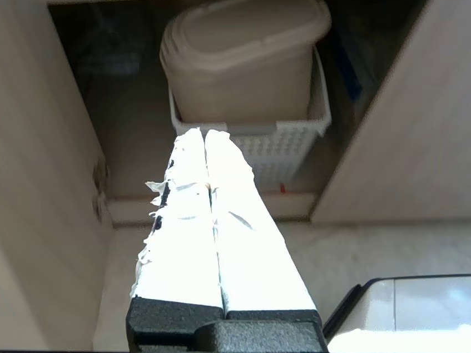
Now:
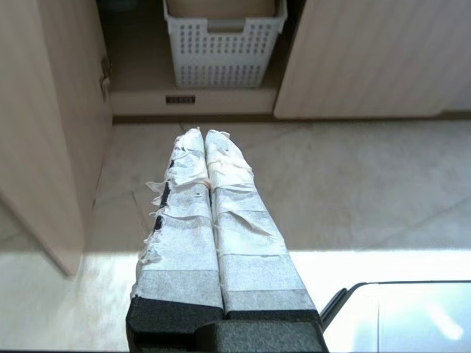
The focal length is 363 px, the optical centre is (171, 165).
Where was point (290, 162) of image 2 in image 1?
[332, 279]
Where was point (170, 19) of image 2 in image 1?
[179, 125]
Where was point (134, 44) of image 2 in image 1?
[136, 125]
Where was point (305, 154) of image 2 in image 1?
[350, 267]
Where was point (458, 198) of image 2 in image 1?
out of view
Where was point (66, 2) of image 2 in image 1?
[34, 148]
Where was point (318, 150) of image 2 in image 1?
[367, 261]
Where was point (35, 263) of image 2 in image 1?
out of view
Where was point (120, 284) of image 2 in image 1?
out of view
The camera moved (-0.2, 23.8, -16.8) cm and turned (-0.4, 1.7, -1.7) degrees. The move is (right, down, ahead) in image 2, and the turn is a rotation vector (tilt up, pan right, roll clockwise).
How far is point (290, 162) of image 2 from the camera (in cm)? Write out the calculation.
In image 1: (332, 279)
Lens distortion: small
With the camera's turn undone = (332, 279) rotated by (0.4, -1.7, 1.7) degrees = (316, 279)
Shift in y = 279 - 162 = 117 px
Pixels from centre = 279 - 165 = 114 px
Depth = (focal length * move down - pixels from centre * move ahead) / shift = (363 * 23.8 - 114 * (-16.8)) / 117 = (8639.4 - (-1915.2)) / 117 = 10554.6 / 117 = 90.2 cm
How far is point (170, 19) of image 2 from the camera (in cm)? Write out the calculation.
In image 1: (179, 125)
Lens distortion: small
With the camera's turn undone = (179, 125) rotated by (0.4, -1.7, 1.7) degrees = (169, 123)
Shift in y = 123 - 19 = 104 px
Pixels from centre = 123 - 165 = -42 px
Depth = (focal length * move down - pixels from centre * move ahead) / shift = (363 * 23.8 - (-42) * (-16.8)) / 104 = (8639.4 - 705.6) / 104 = 7933.8 / 104 = 76.3 cm
